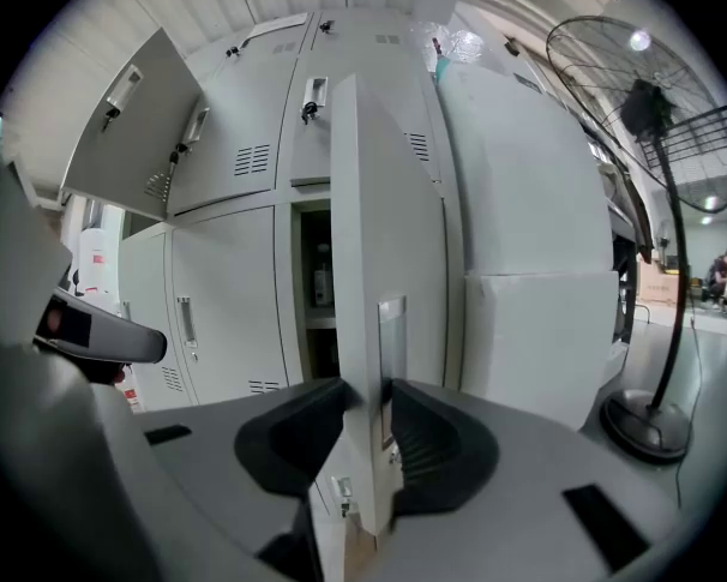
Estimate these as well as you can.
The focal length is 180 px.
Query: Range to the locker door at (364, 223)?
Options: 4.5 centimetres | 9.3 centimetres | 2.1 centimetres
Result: 9.3 centimetres
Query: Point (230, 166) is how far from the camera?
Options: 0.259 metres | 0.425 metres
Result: 0.259 metres
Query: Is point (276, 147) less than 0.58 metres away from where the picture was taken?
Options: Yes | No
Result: Yes
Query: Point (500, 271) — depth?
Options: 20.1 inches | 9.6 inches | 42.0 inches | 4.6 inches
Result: 9.6 inches
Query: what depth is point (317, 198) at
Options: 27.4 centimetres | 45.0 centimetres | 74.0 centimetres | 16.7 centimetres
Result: 27.4 centimetres
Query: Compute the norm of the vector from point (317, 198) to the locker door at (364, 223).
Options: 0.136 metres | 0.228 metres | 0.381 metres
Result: 0.228 metres
